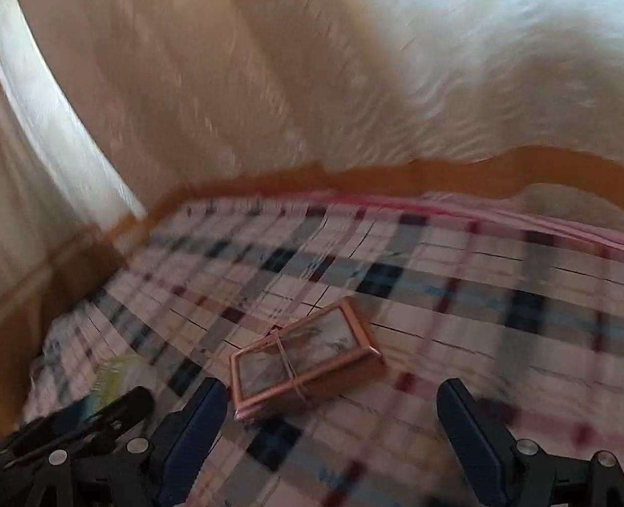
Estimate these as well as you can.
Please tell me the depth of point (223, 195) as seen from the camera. 14.7 in
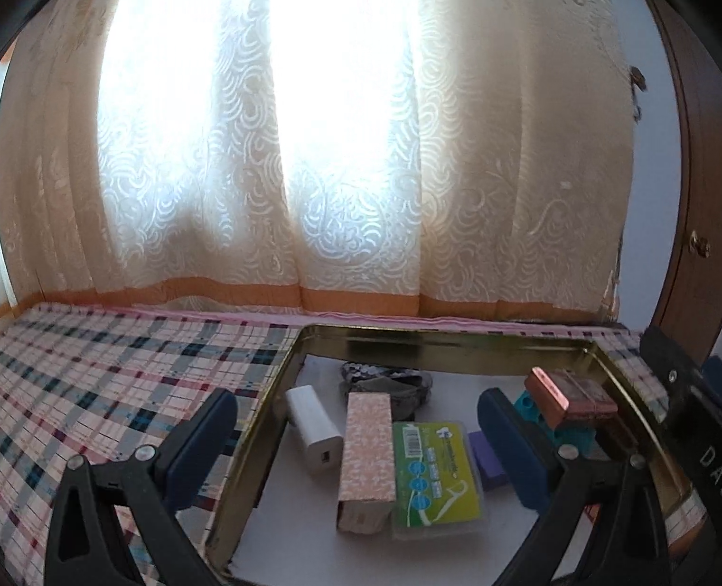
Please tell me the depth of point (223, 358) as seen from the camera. 10.4 in
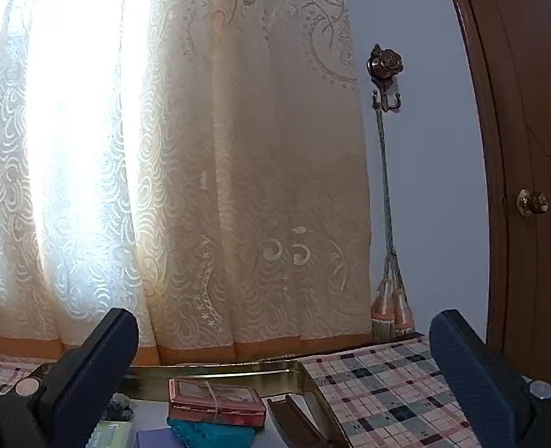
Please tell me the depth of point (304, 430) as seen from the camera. 10.3 in
